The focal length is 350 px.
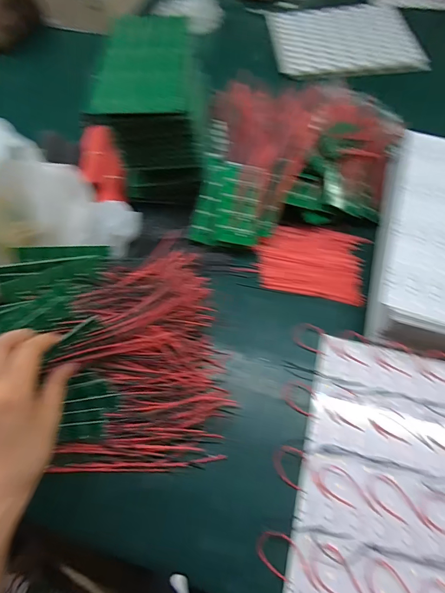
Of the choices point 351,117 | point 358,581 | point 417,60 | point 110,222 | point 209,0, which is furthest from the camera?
point 209,0

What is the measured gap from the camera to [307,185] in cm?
45.0

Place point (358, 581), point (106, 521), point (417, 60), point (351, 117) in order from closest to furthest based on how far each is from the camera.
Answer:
1. point (358, 581)
2. point (106, 521)
3. point (351, 117)
4. point (417, 60)

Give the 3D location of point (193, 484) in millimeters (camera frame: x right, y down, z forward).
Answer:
(-28, 182, 336)

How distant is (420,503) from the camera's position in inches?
12.63

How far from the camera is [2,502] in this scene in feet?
0.842

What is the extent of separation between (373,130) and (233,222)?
279 mm

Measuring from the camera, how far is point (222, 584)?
0.301m

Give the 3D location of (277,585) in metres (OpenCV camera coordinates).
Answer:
(0.047, 0.248, 0.298)

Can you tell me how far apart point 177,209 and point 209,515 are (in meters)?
0.369

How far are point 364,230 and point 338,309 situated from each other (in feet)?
0.406

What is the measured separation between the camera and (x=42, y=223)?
0.357m

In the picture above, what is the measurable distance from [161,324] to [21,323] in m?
0.133

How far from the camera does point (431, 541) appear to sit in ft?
1.007

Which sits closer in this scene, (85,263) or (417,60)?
(85,263)

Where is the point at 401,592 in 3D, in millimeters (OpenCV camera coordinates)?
(152, 251, 294)

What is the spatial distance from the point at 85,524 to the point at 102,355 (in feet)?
0.553

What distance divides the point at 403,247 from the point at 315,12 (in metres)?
0.600

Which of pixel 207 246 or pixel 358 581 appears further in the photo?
pixel 207 246

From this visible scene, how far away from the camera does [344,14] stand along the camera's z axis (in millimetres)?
686

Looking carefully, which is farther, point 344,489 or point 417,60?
point 417,60

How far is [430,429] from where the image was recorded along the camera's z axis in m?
0.348

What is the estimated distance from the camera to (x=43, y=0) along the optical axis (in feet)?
2.150
